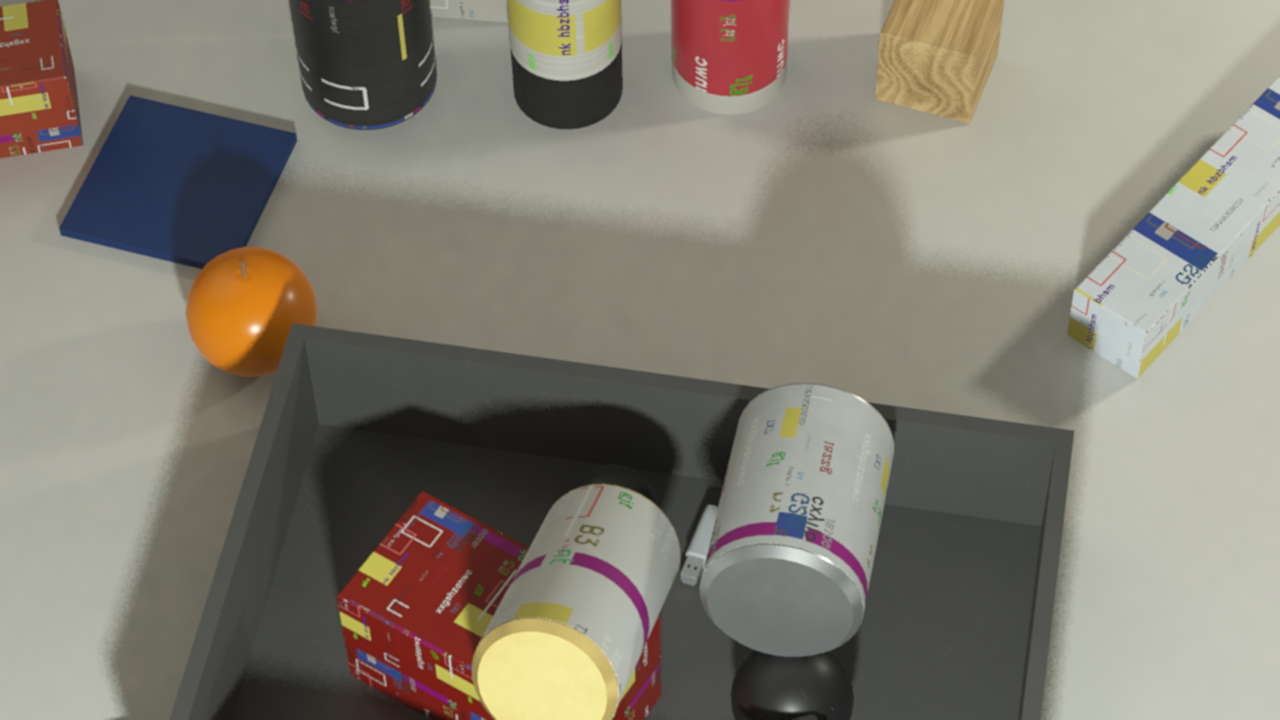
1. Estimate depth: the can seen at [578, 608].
1.33 m.
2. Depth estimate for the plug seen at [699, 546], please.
1.48 m.
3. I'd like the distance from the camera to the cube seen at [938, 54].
1.63 m.
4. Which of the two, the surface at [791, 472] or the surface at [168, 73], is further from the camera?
The surface at [168, 73].
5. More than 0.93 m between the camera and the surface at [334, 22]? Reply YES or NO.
YES.
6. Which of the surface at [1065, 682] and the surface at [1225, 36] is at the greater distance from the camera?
The surface at [1225, 36].
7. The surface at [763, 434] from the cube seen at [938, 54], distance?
0.31 m.
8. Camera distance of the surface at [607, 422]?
1.50 m.
